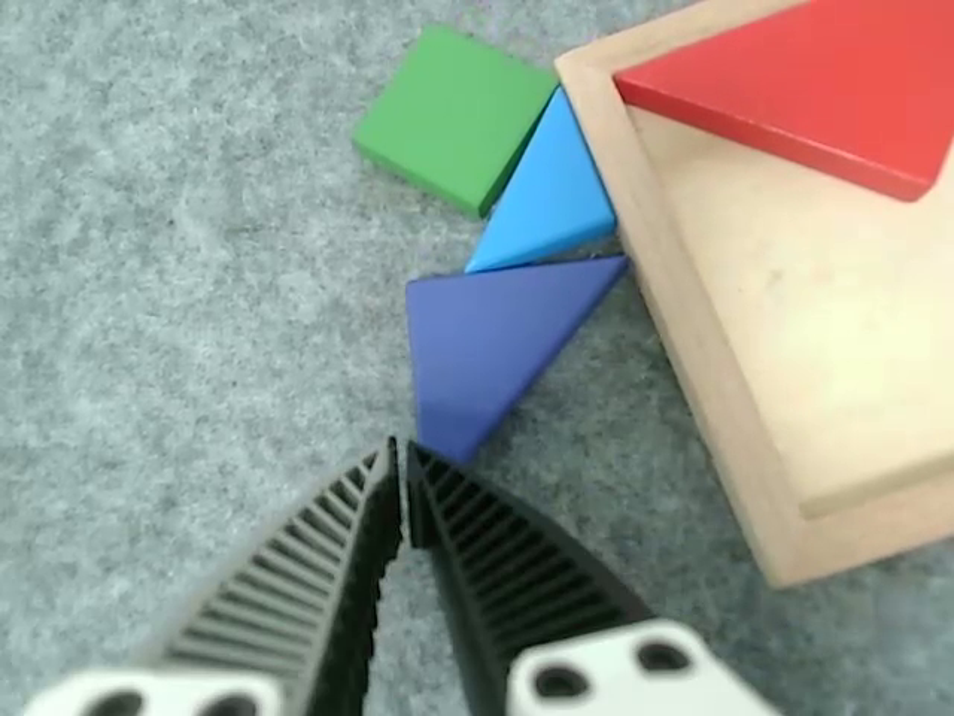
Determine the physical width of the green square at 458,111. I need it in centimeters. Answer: ~3.5cm
